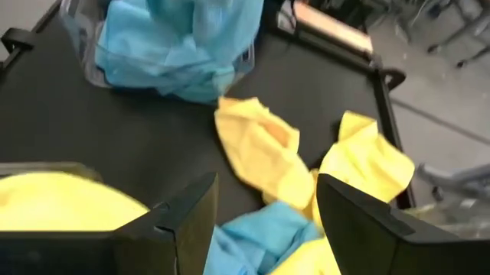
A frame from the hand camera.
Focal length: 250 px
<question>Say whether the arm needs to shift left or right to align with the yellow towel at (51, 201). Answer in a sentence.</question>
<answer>The side of the gripper that the yellow towel at (51, 201) is on is the left.</answer>
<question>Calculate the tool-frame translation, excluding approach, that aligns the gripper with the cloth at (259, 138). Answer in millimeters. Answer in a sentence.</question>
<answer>The sideways and vertical offset from the gripper's axis to the cloth at (259, 138) is 8 mm right and 74 mm down.</answer>
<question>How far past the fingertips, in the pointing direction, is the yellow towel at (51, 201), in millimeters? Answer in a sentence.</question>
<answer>In the pointing direction, the distance still to close between the jaws and the yellow towel at (51, 201) is 69 mm.</answer>
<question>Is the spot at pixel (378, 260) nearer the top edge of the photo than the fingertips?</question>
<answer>No.</answer>
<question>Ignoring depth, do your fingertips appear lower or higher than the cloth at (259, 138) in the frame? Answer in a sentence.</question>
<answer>The fingertips are lower in the frame.</answer>
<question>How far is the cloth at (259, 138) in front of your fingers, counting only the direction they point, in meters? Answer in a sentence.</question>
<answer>To be level with the cloth at (259, 138), the gripper must still advance 0.253 m.</answer>
